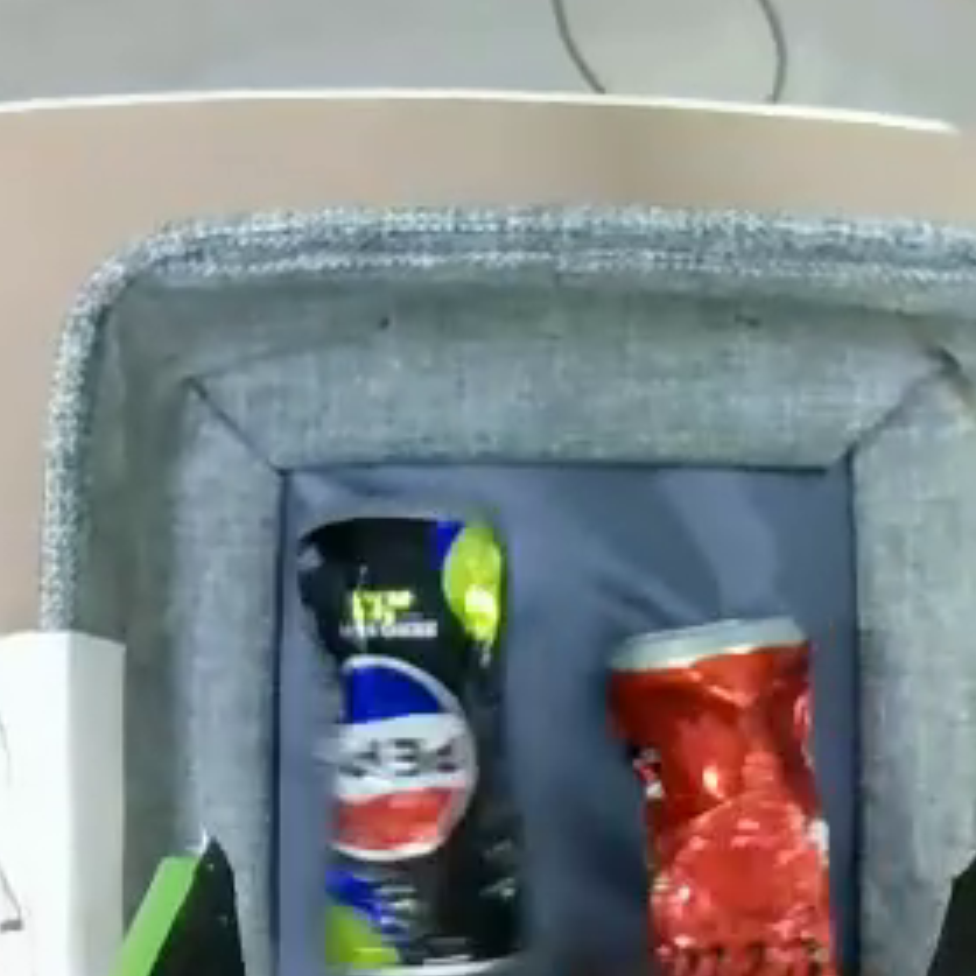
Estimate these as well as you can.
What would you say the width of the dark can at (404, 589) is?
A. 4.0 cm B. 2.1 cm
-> A. 4.0 cm
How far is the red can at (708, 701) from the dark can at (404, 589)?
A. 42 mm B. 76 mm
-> B. 76 mm
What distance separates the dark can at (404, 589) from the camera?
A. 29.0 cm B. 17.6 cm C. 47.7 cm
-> A. 29.0 cm
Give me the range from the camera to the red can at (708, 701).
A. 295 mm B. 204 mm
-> A. 295 mm
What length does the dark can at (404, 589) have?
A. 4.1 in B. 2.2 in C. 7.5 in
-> A. 4.1 in
